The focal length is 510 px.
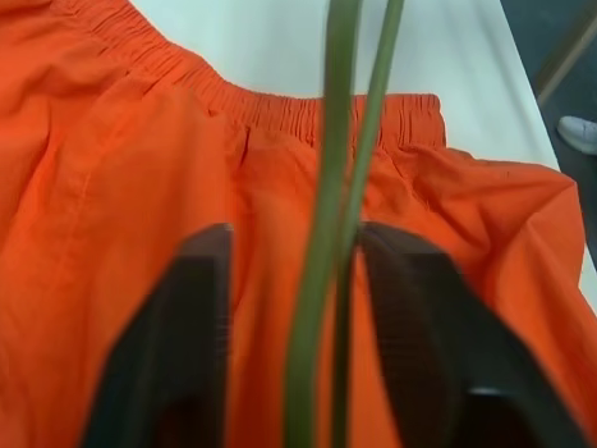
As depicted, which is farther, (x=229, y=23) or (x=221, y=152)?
(x=229, y=23)

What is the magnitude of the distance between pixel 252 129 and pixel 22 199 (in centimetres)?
10.5

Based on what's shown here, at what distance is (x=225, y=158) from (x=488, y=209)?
0.375 ft

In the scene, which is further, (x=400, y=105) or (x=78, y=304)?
(x=400, y=105)

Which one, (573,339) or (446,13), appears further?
(446,13)

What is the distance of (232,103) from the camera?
247 mm

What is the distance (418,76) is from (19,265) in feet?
0.77

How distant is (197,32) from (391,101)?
0.13 m

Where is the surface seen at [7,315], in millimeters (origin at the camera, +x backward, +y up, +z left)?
(-159, -30, 95)

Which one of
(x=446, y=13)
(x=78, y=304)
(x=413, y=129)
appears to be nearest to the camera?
(x=78, y=304)

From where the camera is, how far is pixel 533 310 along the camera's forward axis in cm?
18.5

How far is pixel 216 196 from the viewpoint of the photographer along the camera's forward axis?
0.20 metres

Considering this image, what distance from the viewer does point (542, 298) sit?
7.31 inches

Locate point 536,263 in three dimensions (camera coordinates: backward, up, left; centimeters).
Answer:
(-18.9, -1.4, -8.5)

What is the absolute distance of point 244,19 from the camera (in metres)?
0.31

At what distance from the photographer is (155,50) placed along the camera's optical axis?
0.25 meters

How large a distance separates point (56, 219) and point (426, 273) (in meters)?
0.16

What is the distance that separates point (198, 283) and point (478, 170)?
0.17 m

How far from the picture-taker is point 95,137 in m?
0.21

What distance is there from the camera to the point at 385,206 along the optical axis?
225mm

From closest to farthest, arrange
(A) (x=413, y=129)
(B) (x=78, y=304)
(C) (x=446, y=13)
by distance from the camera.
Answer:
1. (B) (x=78, y=304)
2. (A) (x=413, y=129)
3. (C) (x=446, y=13)

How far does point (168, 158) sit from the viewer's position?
0.20m

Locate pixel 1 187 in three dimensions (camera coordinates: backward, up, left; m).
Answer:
(-0.178, 0.013, 0.110)
